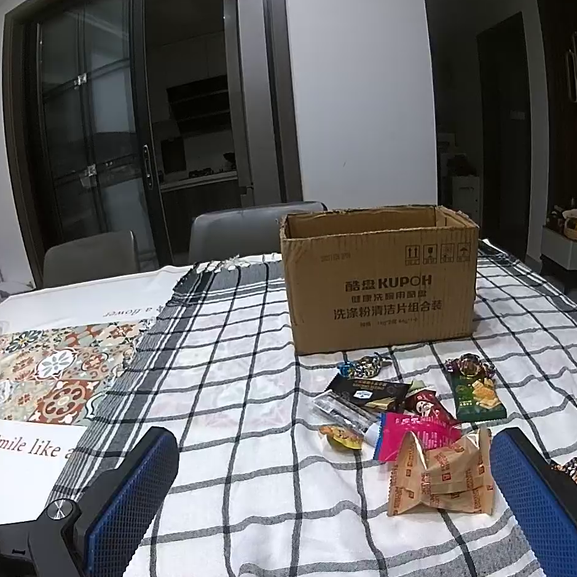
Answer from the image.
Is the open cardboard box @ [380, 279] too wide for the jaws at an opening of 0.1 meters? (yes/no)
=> yes
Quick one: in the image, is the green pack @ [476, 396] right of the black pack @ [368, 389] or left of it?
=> right
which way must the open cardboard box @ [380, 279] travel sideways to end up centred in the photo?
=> left
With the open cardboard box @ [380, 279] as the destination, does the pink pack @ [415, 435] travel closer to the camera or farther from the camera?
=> farther
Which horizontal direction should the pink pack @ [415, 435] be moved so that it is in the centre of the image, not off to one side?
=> left
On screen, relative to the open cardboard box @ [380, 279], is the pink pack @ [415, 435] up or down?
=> down
